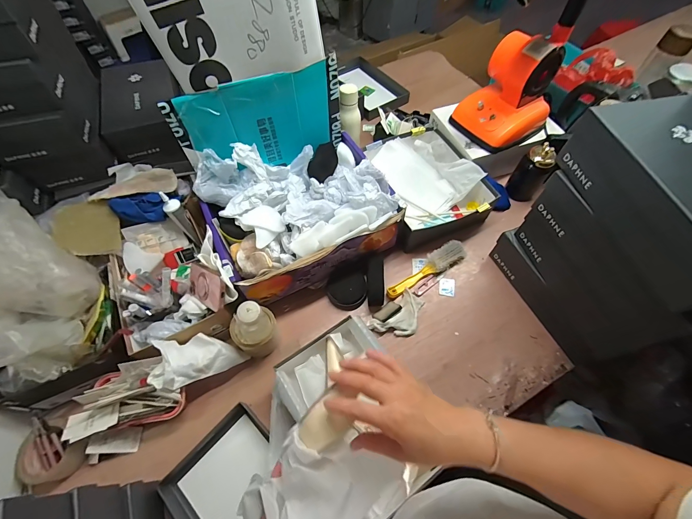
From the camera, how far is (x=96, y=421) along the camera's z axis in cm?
56.0

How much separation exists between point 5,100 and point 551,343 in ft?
4.024

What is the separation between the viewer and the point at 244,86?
1.981ft

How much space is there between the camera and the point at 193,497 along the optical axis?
0.559m

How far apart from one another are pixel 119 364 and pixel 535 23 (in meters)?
1.164

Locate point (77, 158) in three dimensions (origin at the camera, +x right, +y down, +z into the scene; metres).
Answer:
(-0.645, -0.242, 0.751)

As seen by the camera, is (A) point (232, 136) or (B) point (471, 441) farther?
(A) point (232, 136)

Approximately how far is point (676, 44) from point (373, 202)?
0.986m

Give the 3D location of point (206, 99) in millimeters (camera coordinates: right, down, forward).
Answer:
(-268, -306, 599)

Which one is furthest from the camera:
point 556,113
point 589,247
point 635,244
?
point 556,113

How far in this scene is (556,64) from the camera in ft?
2.402

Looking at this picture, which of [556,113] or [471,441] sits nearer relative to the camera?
[471,441]

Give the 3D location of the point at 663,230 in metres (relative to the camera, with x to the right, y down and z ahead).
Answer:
(0.404, -0.037, 0.397)

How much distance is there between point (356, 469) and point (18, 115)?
0.924 metres

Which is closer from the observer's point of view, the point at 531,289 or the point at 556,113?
the point at 531,289

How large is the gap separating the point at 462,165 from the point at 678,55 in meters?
0.673

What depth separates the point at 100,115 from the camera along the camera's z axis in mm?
824

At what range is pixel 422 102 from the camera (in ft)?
3.604

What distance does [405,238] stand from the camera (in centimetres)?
75.9

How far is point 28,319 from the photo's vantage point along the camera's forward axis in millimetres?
586

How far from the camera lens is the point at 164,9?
18.77 inches

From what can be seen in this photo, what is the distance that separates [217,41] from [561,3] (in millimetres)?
719

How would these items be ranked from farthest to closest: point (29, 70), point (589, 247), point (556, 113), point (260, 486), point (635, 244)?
point (556, 113) > point (29, 70) > point (589, 247) > point (635, 244) > point (260, 486)
